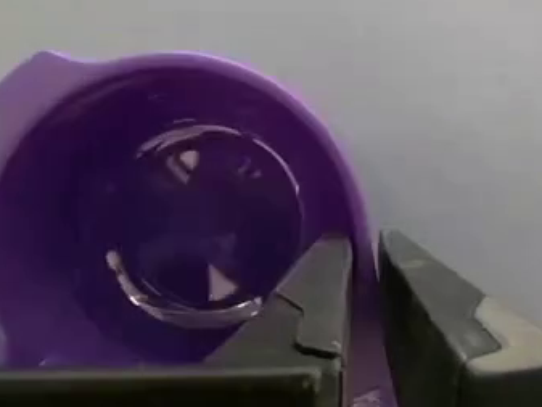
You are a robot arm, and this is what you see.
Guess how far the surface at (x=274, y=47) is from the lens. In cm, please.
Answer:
16.1 centimeters.
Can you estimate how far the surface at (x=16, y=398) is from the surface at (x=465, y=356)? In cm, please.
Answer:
4.5 centimeters.
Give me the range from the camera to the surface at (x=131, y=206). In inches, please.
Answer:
5.4 inches.
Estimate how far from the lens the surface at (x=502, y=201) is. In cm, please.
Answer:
14.7 centimeters.
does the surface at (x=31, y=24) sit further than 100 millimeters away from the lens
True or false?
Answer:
True.
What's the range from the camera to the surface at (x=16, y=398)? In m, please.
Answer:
0.038 meters.
